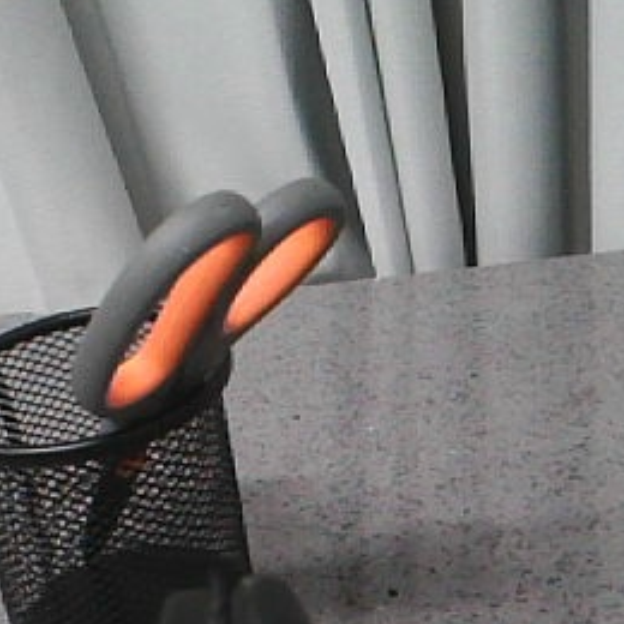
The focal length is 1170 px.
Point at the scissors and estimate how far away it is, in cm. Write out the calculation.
Pixel: (219, 260)
Edges: (83, 405), (301, 181)
Apparent size = √((301 − 83)² + (405 − 181)²) = 313 px
Physical size ≈ 7.6 cm
Depth = focal length × physical size / apparent size = 1170 × 7.6 / 313 = 28.4 cm
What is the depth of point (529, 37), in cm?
56.2
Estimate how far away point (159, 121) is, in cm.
62.9
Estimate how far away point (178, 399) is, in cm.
31.2
